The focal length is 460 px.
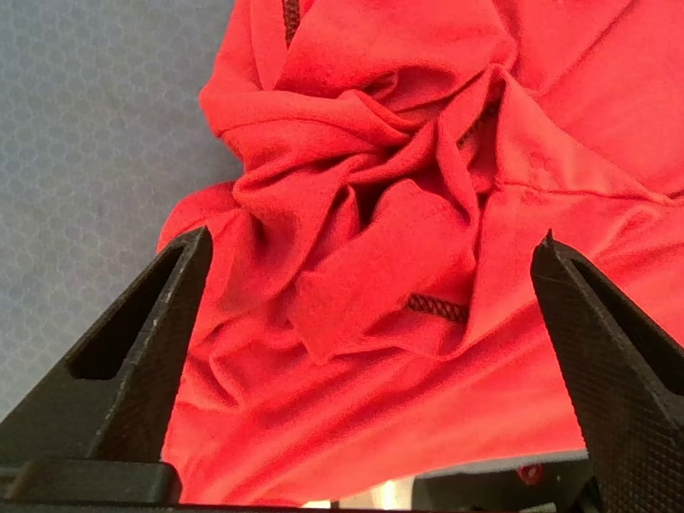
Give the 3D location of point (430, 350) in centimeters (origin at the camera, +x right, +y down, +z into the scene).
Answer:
(3.4, 3.6, 17.8)

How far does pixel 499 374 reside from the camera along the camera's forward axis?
0.616 feet

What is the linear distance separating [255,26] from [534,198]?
0.126 metres

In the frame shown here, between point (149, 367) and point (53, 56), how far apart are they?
17.7 cm

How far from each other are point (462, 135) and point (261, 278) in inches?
3.64

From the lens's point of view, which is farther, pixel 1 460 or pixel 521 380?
pixel 521 380

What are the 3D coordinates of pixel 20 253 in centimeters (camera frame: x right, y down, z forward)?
(-13.7, -0.1, 19.4)

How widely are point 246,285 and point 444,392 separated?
0.089 m

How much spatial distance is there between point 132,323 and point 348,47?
116 millimetres

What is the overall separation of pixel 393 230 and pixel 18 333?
16.6 cm

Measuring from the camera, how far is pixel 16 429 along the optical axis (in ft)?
0.214

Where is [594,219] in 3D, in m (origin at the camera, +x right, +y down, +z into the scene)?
(0.096, -0.014, 0.178)

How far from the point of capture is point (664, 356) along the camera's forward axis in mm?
84

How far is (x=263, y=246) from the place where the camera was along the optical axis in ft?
0.577

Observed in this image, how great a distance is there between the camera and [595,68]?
0.181 m

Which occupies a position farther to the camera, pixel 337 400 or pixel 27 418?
pixel 337 400

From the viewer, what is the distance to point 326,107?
0.158 m

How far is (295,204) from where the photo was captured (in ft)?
0.537

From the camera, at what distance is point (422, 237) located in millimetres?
170

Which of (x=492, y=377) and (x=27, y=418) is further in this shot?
(x=492, y=377)

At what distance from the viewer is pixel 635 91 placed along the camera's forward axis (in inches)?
7.13
